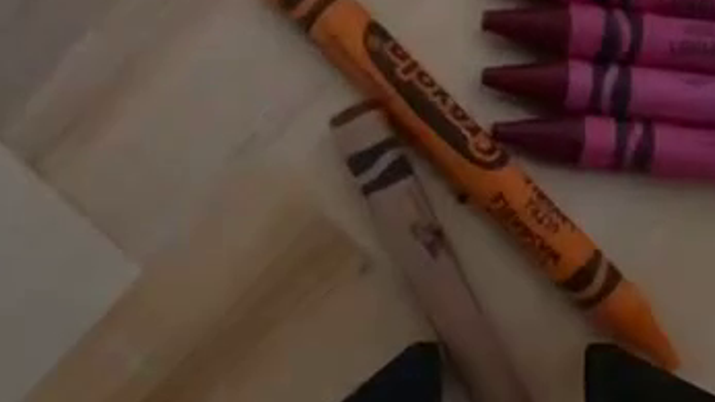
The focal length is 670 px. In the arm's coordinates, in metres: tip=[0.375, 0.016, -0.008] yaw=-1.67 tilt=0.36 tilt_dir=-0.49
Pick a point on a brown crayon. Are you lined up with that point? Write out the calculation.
Brown crayon: pixel (415, 240)
Where the gripper would land: (518, 379)
Error right in the picture: about -0.017 m
Error up in the picture: about 0.023 m
Picture right, in the arm's axes = (cos(yaw), sin(yaw)) = (cos(-1.67), sin(-1.67)) = (-0.099, -0.995)
Picture up, in the arm's axes = (-sin(yaw), cos(yaw)) = (0.995, -0.099)
Move = error right * picture right + error up * picture up = -0.017 * (-0.099, -0.995) + 0.023 * (0.995, -0.099) = (0.025, 0.015) m
Goal = tip + move = (0.375, 0.016) + (0.025, 0.015) = (0.400, 0.031) m
Length of the move = sqrt(0.025^2 + 0.015^2) = 0.029 m
Lined up (within 0.02 m)? 0.029 >= 0.02, so no
